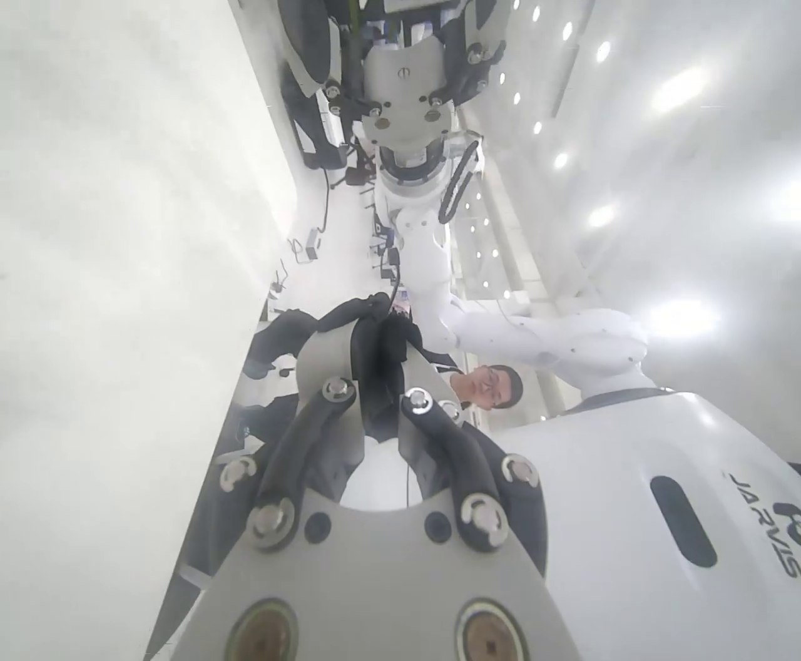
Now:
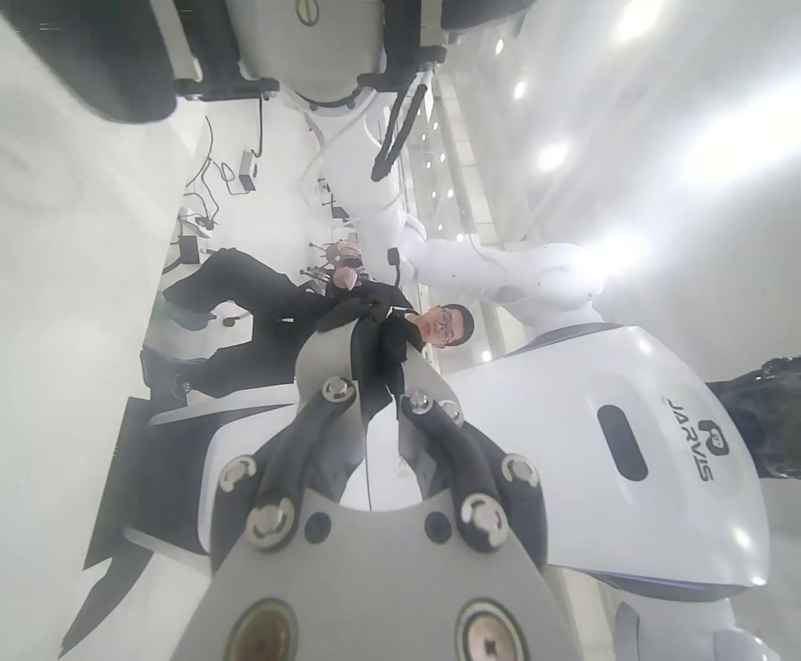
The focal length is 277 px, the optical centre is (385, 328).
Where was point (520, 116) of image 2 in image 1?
[563, 182]
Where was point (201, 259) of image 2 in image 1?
[270, 317]
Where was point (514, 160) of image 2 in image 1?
[560, 221]
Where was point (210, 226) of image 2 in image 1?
[279, 290]
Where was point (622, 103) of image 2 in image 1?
[673, 164]
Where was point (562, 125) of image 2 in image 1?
[609, 187]
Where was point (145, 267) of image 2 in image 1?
[244, 330]
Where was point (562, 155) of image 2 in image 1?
[611, 215]
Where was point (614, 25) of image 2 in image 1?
[652, 100]
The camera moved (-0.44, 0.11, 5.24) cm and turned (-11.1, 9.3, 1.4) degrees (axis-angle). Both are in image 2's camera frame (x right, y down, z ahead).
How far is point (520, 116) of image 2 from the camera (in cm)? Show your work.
Match in image 1: (563, 182)
Lens distortion: small
Without the rotation = (563, 182) rotated by (11.1, -9.3, -1.4) degrees = (519, 118)
Shift in y = 118 - 116 = 2 px, too small to triangulate
Depth ≈ 473.6 cm
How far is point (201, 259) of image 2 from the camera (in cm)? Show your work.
Match in image 1: (270, 317)
Lens distortion: small
Without the rotation = (270, 317) rotated by (11.1, -9.3, -1.4) degrees = (208, 262)
Shift in x = 208 - 201 = 7 px, too small to triangulate
Depth ≈ 143.3 cm
